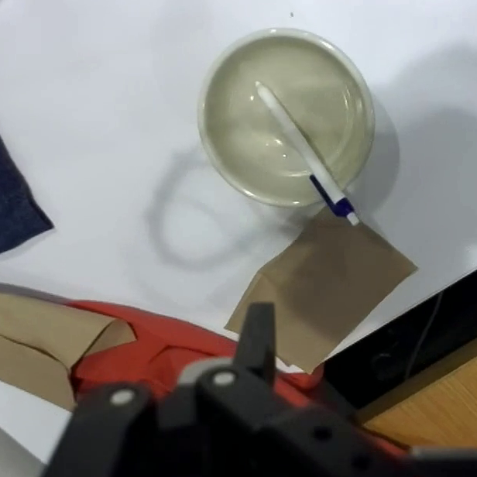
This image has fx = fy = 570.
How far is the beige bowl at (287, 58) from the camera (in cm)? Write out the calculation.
Real size ≈ 13.1 cm
Opposite edges: (208, 155), (362, 78)
Size in pixels = sqrt((362 - 208)^2 + (155 - 78)^2) = 172 px
Depth = focal length * real size / size in pixels = 570 * 13.1 / 172 = 43.4 cm
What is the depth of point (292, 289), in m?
0.562
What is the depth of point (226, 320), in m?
0.588
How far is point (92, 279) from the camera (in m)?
0.581
